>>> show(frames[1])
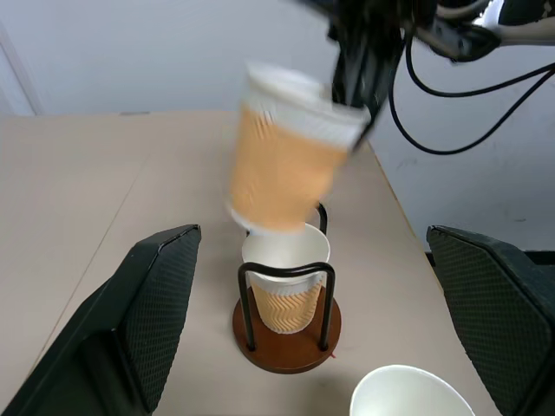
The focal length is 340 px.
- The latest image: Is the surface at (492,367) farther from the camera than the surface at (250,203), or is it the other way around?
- the surface at (250,203)
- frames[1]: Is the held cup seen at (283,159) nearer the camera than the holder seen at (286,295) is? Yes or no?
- yes
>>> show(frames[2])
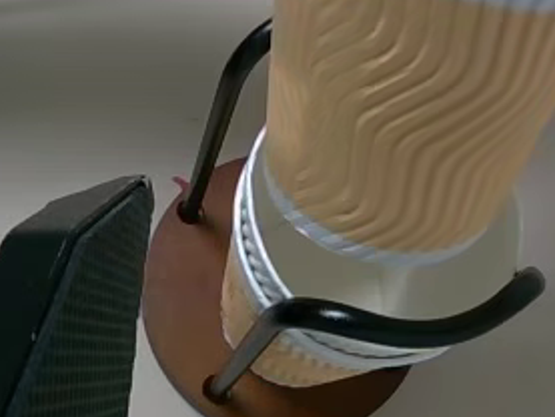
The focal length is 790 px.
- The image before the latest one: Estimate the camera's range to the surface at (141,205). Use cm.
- 48.7 cm
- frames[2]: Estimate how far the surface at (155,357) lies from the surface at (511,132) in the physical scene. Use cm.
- 17.8 cm
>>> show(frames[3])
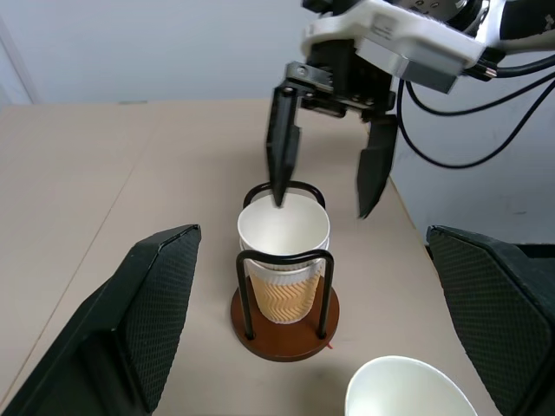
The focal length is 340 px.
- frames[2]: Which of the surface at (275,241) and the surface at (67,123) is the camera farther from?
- the surface at (67,123)
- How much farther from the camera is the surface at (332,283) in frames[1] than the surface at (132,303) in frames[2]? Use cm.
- 15.4 cm
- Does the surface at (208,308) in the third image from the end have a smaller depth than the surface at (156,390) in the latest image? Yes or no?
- no
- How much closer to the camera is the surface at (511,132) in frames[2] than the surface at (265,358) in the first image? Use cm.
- 15.3 cm
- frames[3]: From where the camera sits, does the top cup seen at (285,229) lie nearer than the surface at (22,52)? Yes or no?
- yes
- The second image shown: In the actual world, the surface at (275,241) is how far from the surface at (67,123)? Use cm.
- 14.1 cm
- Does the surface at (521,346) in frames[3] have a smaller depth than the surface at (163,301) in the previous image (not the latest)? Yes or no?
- yes
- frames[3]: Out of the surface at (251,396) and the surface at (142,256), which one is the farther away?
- the surface at (251,396)
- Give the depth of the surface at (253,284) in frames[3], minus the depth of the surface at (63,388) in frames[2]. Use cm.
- 21.4 cm
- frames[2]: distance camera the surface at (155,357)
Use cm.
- 28.7 cm
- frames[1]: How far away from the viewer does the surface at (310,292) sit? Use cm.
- 27.5 cm
